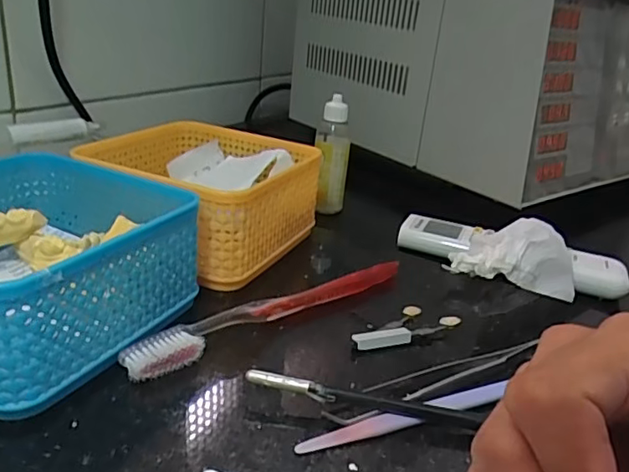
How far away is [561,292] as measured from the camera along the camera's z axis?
1.313 feet

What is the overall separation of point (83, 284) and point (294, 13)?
0.53 meters

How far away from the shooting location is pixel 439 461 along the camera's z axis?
0.23 m

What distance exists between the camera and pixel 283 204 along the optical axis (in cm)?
36.6

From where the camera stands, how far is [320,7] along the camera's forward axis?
663mm

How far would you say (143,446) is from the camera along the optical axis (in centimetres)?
22.4

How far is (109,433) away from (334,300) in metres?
0.15

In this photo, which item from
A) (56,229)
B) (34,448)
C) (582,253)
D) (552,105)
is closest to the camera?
(34,448)

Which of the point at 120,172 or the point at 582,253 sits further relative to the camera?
the point at 582,253

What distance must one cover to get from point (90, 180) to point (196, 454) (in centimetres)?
18.8

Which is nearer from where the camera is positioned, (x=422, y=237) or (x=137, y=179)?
(x=137, y=179)

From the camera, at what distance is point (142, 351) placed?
26.0cm

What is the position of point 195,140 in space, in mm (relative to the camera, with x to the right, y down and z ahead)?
(-97, -78, 456)

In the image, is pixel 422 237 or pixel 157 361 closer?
pixel 157 361

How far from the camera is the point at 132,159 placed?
1.334 feet

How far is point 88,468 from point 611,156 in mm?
608

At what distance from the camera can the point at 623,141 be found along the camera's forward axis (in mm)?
625

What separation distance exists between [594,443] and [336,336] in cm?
18.2

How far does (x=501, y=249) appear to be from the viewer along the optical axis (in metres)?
0.37

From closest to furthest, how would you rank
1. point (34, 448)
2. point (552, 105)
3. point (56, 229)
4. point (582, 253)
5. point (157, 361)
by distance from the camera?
1. point (34, 448)
2. point (157, 361)
3. point (56, 229)
4. point (582, 253)
5. point (552, 105)

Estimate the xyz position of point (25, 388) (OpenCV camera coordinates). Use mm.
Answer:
(-115, 61, 225)

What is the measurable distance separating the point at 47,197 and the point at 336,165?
244 millimetres

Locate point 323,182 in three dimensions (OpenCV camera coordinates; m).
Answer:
(0.008, -0.049, 0.509)
